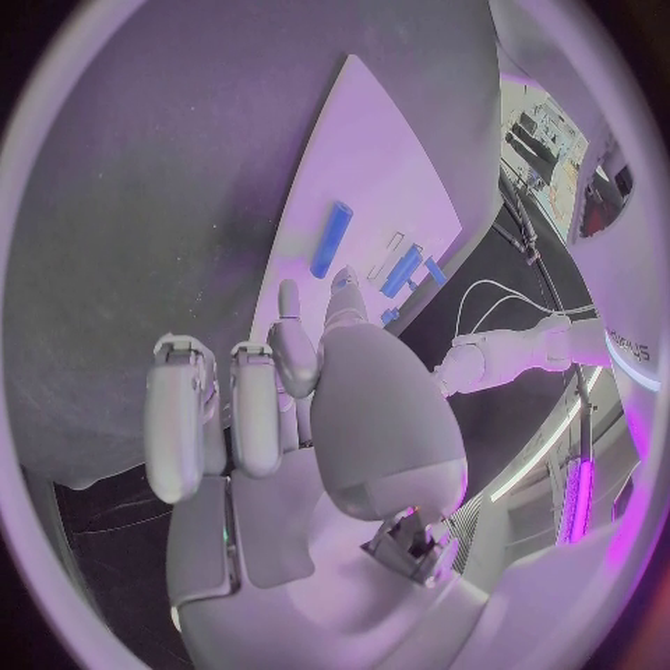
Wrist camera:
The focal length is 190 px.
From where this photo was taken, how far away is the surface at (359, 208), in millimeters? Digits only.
136
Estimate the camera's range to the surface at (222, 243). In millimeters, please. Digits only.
99
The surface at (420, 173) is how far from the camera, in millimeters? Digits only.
141
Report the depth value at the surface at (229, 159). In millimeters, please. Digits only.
68
